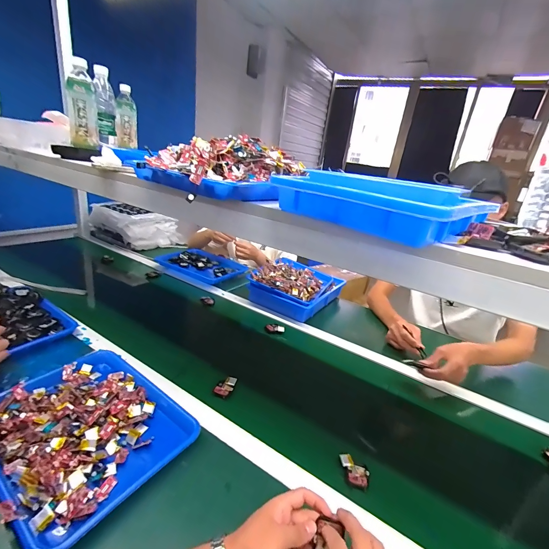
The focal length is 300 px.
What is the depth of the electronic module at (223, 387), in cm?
66.1
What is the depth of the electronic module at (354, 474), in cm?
51.0
